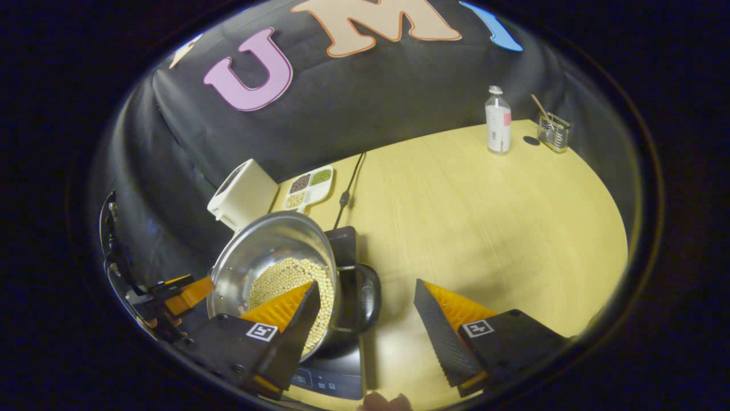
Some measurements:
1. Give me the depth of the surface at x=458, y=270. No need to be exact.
24 cm.
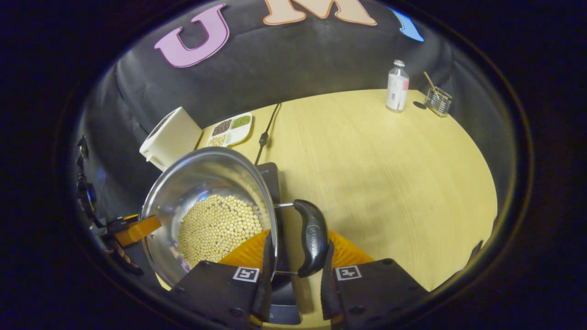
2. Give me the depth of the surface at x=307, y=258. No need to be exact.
10 cm.
